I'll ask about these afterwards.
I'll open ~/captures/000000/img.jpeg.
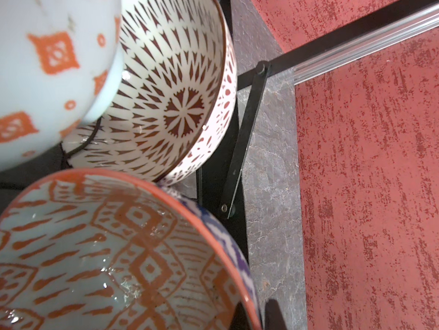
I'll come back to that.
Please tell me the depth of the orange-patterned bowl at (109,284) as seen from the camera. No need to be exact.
around 5 in
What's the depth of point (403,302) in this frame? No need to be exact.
around 15 in
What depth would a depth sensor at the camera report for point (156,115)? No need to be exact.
around 7 in
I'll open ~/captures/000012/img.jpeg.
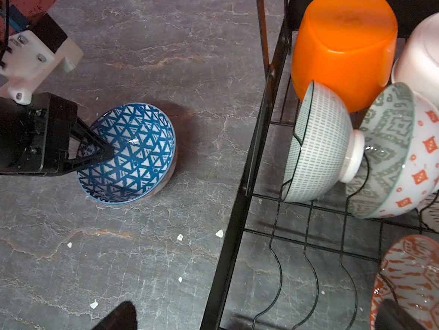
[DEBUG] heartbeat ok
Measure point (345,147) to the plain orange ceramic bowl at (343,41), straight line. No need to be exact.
around 4 in
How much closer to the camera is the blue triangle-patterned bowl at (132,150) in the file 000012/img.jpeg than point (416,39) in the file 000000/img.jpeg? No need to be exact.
6 in
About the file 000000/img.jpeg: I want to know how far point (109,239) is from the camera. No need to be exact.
around 5 in
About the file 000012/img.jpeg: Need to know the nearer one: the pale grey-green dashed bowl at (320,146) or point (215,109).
the pale grey-green dashed bowl at (320,146)
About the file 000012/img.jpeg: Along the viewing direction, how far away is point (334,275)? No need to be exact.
around 10 in
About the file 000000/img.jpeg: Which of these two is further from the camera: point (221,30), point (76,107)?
point (221,30)
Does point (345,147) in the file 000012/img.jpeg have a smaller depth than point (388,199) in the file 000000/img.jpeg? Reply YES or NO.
YES
